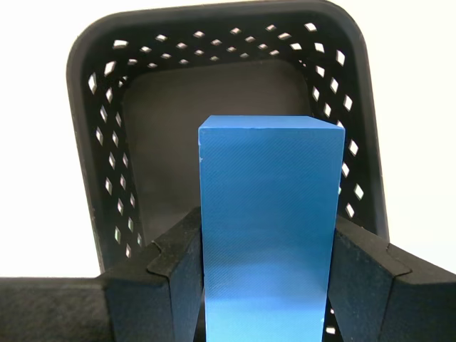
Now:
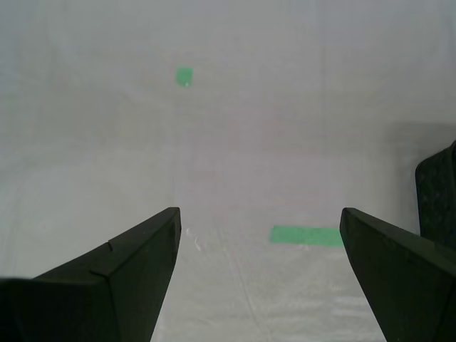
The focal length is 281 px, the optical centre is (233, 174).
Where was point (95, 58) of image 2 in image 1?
out of view
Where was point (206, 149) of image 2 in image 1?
out of view
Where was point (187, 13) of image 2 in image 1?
out of view
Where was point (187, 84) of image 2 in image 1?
out of view
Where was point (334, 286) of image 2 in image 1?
out of view
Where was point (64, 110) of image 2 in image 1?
out of view
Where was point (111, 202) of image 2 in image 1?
out of view
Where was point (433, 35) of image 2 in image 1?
out of view
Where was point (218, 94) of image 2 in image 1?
out of view
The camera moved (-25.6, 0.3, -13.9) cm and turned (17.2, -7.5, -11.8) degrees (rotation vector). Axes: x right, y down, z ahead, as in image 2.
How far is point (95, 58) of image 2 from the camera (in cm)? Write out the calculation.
Match in image 1: out of view, so can't triangulate
Depth ~ 34.8 cm
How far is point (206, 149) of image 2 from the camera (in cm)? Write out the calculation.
Match in image 1: out of view, so can't triangulate
Depth ~ 32.5 cm
